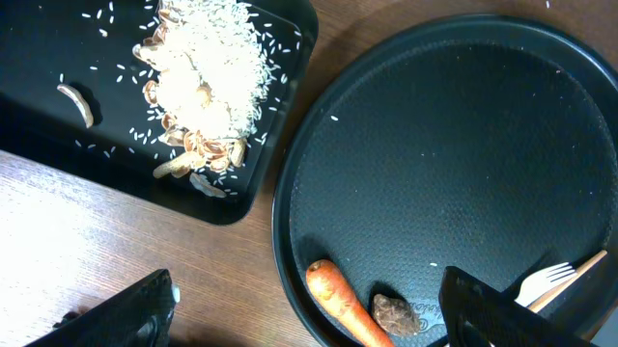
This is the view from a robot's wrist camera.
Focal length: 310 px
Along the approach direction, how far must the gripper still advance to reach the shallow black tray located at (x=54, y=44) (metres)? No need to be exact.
0.20 m.
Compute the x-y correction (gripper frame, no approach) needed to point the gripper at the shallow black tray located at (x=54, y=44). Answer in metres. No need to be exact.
0.21 m to the left, 0.06 m up.
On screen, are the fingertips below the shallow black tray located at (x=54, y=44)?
Yes.
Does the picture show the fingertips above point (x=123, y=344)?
Yes.
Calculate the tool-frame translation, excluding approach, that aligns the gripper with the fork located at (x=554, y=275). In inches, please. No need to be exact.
10 in to the right, 6 in down.
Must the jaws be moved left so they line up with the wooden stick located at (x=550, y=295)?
No.
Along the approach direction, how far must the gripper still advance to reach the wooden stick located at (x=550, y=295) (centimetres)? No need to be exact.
16 cm.
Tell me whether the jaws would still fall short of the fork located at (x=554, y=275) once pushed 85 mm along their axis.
Yes.
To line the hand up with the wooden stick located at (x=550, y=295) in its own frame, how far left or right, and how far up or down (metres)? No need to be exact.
0.25 m to the right, 0.18 m down.
